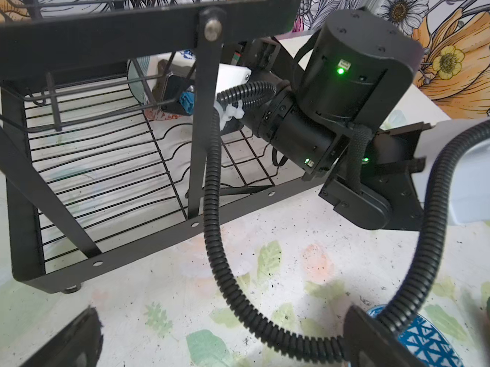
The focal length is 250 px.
[INFO] sideways and up-down gripper shift to the blue bowl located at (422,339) (meters; positive means right and down): (0.203, 0.157)
[INFO] hand lateral shift for the dish rack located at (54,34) (meters; count right as positive): -0.056
[INFO] the dish rack approach-axis distance ahead of gripper (meters): 0.035
[INFO] up-down alignment to the dish rack, tool frame (meters; positive means down): -0.092
